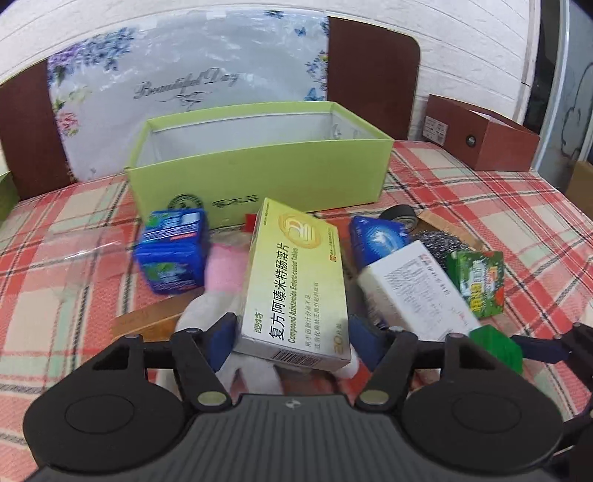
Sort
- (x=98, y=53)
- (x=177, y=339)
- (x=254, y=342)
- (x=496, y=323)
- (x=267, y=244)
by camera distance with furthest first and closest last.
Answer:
(x=98, y=53), (x=496, y=323), (x=267, y=244), (x=254, y=342), (x=177, y=339)

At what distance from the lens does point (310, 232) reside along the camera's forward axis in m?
0.193

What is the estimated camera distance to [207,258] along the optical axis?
8.23 inches

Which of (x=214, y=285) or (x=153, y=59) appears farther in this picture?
(x=153, y=59)

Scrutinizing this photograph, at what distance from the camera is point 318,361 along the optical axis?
13.7cm

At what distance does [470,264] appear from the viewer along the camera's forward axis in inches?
7.87

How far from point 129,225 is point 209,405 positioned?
29.2cm

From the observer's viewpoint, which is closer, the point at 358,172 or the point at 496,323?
the point at 496,323

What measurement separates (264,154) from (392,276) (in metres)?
0.152

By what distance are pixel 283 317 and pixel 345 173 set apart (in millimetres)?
195

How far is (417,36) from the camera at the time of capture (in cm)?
39.9

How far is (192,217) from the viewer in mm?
212

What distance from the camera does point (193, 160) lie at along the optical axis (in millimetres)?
219

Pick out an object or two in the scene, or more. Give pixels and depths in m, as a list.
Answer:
- yellow medicine box (297, 282): 0.159 m
- steel scourer (437, 245): 0.225 m
- blue pack (374, 237): 0.229 m
- white plush toy (256, 375): 0.129 m
- open light-green box (259, 167): 0.247 m
- tape roll (400, 215): 0.268 m

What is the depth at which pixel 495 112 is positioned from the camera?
0.569 metres

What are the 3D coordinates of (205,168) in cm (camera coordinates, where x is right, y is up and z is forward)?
(-7.8, 7.3, 22.9)

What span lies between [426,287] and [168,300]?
7.34 inches

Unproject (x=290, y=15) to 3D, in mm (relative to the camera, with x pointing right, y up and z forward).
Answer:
(-4, 378, 322)
